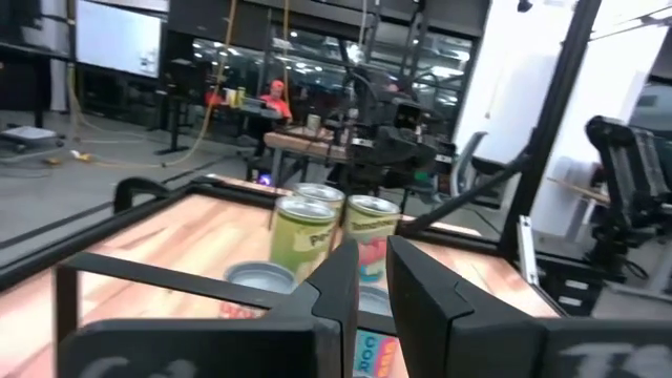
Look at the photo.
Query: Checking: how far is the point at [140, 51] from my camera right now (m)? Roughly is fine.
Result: 4.18 meters
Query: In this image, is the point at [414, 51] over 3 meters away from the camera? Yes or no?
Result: yes
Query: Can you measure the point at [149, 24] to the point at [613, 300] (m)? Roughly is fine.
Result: 5.80 meters
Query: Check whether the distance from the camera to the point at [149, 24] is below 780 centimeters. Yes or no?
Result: yes
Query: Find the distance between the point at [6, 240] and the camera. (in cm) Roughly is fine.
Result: 197 centimeters
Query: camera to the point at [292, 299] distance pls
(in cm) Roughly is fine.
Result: 7 centimeters
